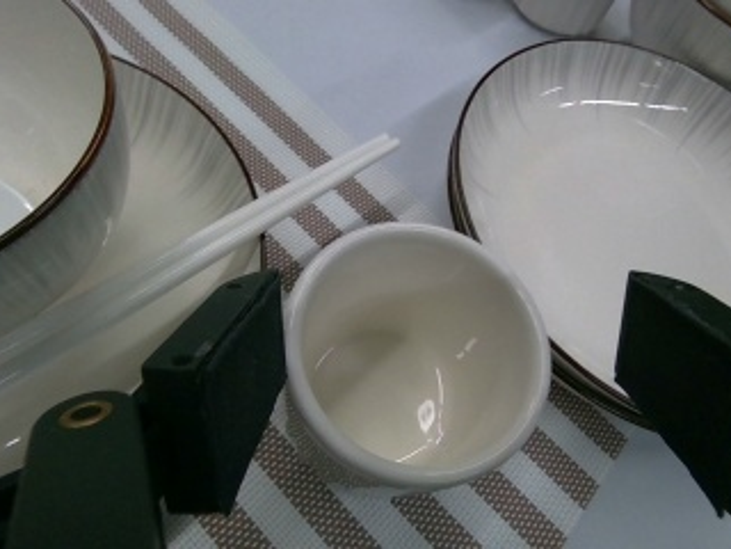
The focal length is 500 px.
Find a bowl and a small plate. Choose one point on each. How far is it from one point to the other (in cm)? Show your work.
Bowl: at (416, 351), depth ≈ 17.0 cm
Small plate: at (188, 174), depth ≈ 18.1 cm
Difference in the image plane ≈ 10.4 cm
Depth difference = 18.1 − 17.0 = 1.1 cm
Total distance = √(difference in the image plane² + depth difference²) = √(10.4² + 1.1²) = 10.5 cm
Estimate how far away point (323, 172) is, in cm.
16.9
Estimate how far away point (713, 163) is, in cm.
24.3
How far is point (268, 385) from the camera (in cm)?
8.7
